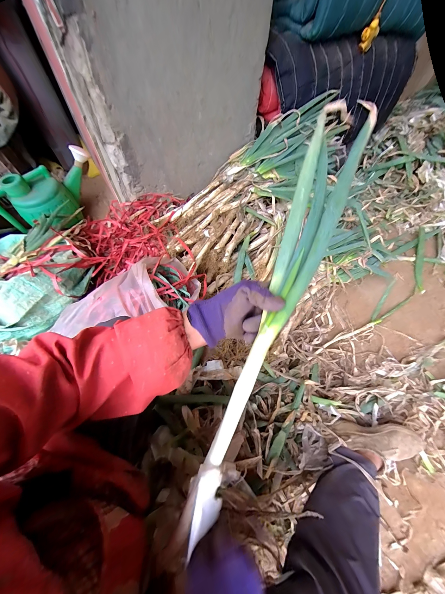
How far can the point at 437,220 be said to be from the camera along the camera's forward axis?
1.025 meters

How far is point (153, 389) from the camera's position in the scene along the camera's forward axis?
10.48 inches

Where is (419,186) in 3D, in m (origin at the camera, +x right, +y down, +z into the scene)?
(0.948, -0.532, 1.034)

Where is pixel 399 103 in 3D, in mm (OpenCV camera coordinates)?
(1404, -1529, 1698)

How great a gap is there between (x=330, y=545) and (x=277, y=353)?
396mm

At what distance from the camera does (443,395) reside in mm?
669

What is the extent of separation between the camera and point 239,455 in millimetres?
498

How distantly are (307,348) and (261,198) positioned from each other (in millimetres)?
597

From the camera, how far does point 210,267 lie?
2.510 ft

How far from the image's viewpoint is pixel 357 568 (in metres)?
0.330

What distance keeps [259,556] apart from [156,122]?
1.227m

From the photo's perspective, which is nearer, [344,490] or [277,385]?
[344,490]

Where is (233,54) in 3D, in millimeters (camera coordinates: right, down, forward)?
(34, -765, 676)

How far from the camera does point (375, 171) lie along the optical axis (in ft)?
3.694

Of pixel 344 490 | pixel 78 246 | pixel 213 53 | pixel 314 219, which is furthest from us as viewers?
pixel 78 246

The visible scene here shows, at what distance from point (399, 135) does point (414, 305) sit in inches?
35.69

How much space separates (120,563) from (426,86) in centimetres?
306.0

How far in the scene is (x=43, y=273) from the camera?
26.63 inches

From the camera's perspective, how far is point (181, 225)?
0.892 metres

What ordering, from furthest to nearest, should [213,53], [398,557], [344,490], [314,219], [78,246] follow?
1. [78,246]
2. [213,53]
3. [398,557]
4. [344,490]
5. [314,219]

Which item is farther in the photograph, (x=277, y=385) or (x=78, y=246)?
(x=78, y=246)

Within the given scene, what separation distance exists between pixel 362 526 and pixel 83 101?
132.4 cm

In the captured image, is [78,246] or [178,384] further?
[78,246]
